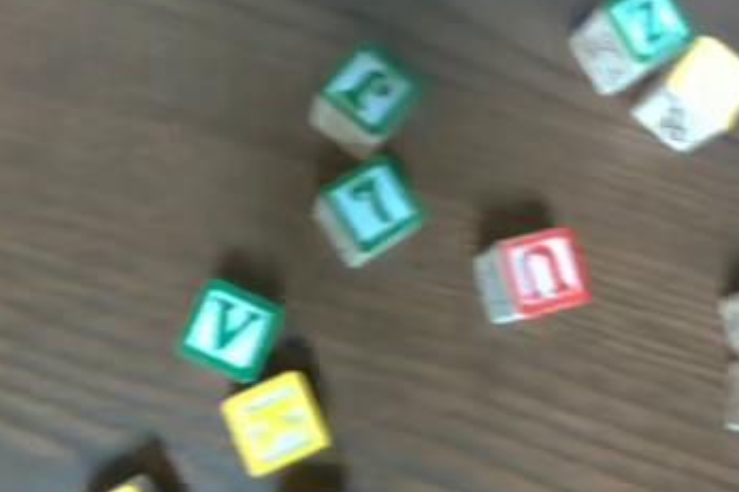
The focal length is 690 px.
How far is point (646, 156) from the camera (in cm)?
30.9
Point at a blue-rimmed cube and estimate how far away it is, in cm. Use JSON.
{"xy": [369, 214], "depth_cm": 26.3}
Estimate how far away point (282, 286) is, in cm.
28.8
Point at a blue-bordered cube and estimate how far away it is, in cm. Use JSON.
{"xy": [369, 94], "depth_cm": 26.8}
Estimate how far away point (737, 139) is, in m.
0.314
